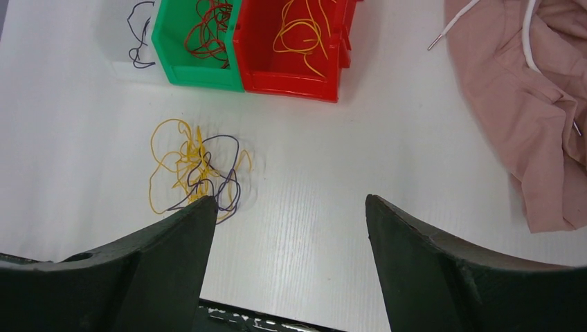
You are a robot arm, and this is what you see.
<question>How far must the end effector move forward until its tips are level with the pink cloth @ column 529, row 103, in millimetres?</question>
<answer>135 mm.</answer>
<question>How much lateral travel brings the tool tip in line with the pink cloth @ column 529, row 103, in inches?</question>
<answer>Right: 8.6 in.</answer>
